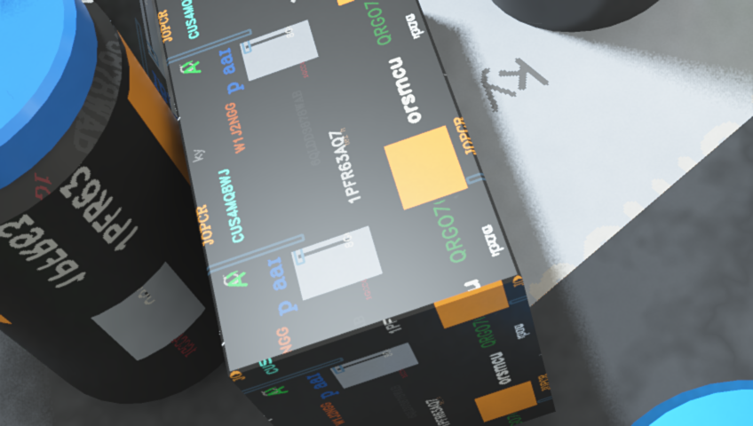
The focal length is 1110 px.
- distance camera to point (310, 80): 0.285 m
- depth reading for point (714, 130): 0.356 m
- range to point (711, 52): 0.370 m
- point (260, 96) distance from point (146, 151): 0.032 m
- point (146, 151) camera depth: 0.278 m
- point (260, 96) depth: 0.286 m
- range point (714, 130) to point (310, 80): 0.144 m
